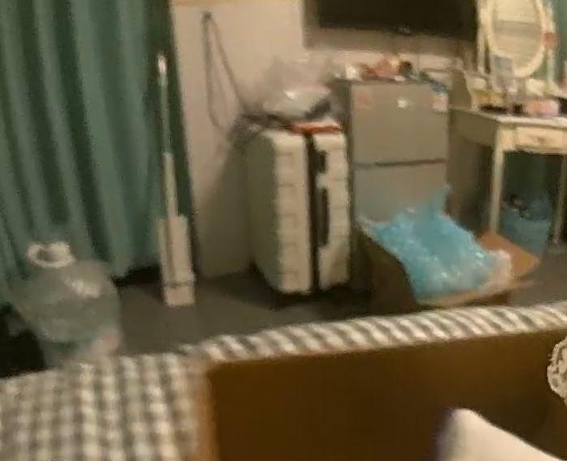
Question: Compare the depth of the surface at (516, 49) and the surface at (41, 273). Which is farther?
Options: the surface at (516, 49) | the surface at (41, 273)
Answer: the surface at (516, 49)

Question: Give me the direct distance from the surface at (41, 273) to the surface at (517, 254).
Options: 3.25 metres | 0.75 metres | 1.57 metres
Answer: 1.57 metres

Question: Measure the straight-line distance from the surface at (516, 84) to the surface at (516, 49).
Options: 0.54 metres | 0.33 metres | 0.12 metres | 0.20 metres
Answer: 0.20 metres

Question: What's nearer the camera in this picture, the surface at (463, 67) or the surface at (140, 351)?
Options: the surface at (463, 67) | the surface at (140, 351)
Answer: the surface at (140, 351)

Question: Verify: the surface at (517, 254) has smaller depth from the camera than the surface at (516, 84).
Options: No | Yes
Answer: Yes

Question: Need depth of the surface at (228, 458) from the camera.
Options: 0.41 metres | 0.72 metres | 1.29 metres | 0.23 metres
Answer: 0.23 metres

